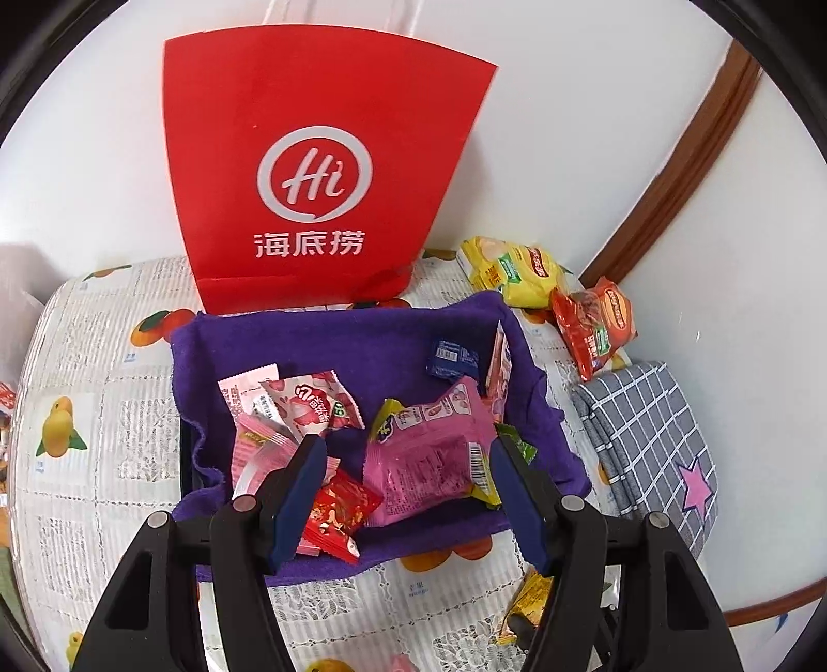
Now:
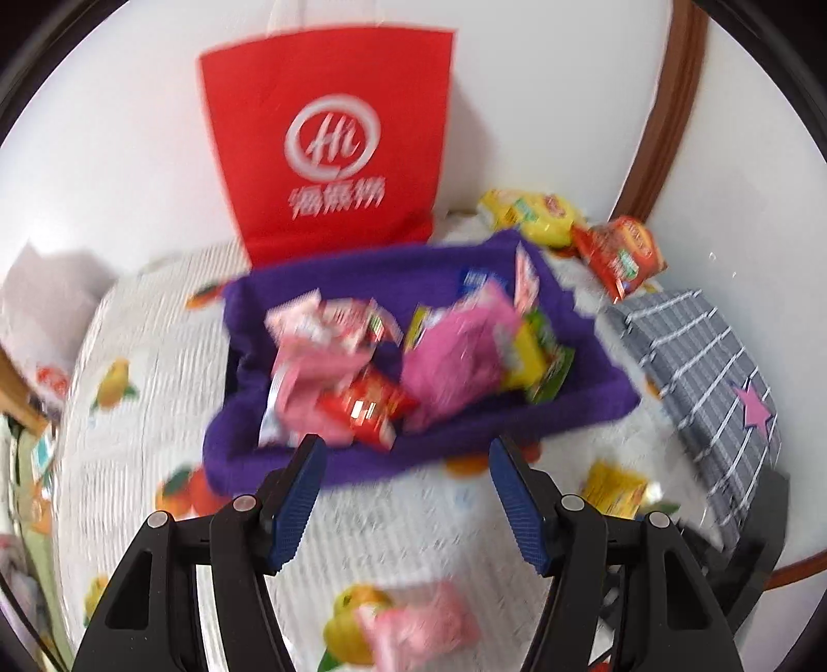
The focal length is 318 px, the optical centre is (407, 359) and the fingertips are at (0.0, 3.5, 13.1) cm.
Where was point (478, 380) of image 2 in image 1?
[445, 490]
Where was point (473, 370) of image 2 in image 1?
[441, 480]
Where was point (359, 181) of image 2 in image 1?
[338, 228]
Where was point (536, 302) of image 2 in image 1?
[508, 385]
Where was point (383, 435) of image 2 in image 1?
[349, 549]
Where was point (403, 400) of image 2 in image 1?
[367, 505]
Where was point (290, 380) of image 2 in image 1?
[250, 480]
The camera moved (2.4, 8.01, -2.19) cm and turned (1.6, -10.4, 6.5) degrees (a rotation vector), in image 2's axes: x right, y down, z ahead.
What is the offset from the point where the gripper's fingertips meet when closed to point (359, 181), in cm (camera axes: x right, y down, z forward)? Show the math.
Match in image 1: (338, 228)
Lens distortion: too large to triangulate
Estimated depth ~ 28.1 cm
Right of the camera ~ -4.9 cm
Down from the camera ~ -17.9 cm
From the fingertips = (right, down, depth) - fingertips = (-4.9, -17.9, 28.1) - (0.0, 3.5, 13.1) = (-4.9, -21.4, 15.0) cm
Would the fingertips close on that exact spot? no
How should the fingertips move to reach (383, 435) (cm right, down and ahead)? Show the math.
Match in image 1: (349, 549)
Lens distortion: too large to triangulate
Estimated depth ~ 19.7 cm
Right of the camera = (x - centre x) * depth / focal length = (383 - 407) * 19.7 / 318 = -1.5 cm
Down from the camera = (y - centre y) * depth / focal length = (435 - 359) * 19.7 / 318 = 4.7 cm
From the fingertips = (right, down, depth) - fingertips = (-1.5, 4.7, 19.7) - (0.0, 3.5, 13.1) = (-1.5, 1.2, 6.6) cm
Would the fingertips close on that exact spot? no
